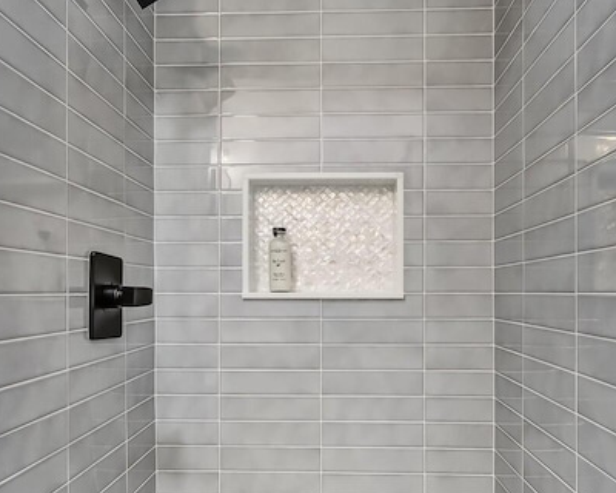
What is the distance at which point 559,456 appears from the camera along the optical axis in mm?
1181

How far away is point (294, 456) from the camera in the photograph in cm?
180

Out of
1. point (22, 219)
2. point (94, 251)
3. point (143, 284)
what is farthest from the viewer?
point (143, 284)

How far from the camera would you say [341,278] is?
189cm

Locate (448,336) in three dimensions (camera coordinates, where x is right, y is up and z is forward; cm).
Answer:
(44, -29, 181)

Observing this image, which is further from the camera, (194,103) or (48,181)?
(194,103)

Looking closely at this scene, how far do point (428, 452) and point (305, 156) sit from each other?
101cm

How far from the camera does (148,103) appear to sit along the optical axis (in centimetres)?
184

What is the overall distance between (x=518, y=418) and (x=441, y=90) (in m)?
1.02

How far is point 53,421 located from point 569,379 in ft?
3.36

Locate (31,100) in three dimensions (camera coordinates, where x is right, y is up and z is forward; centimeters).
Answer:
(-50, 26, 107)

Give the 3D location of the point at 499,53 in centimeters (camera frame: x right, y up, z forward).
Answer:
(57, 57, 177)

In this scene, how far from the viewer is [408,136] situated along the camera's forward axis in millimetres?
1850

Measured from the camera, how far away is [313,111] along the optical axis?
6.13 feet

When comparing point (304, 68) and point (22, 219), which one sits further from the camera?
point (304, 68)

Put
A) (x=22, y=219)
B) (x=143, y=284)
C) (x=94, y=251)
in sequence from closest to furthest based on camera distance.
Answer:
(x=22, y=219), (x=94, y=251), (x=143, y=284)

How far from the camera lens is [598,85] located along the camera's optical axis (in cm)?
104

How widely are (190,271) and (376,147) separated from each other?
714 millimetres

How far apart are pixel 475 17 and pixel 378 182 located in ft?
1.93

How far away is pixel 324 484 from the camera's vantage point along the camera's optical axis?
1.79 meters

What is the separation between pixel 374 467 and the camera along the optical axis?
5.86ft

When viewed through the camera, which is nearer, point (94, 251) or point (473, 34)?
point (94, 251)

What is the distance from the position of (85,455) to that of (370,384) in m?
0.88
